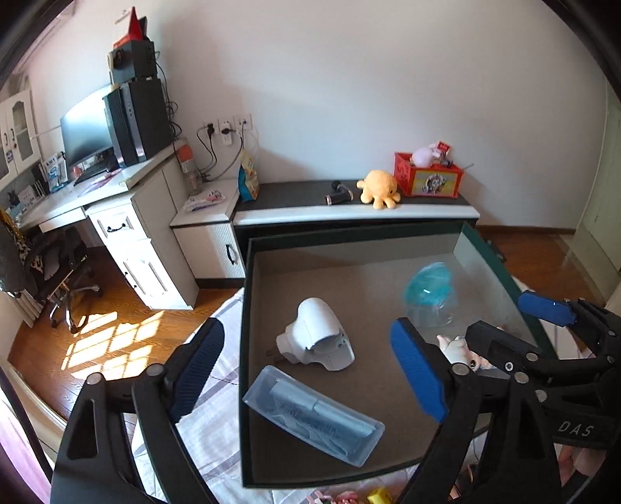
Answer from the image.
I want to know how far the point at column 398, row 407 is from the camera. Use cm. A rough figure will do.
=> 16 cm.
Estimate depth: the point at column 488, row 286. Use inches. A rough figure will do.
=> 9 in.
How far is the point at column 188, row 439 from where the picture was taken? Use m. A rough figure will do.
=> 0.14 m.
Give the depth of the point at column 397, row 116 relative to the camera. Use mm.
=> 1006 mm.
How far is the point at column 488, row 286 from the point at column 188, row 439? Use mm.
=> 358 mm.
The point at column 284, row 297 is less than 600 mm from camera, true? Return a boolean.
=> True
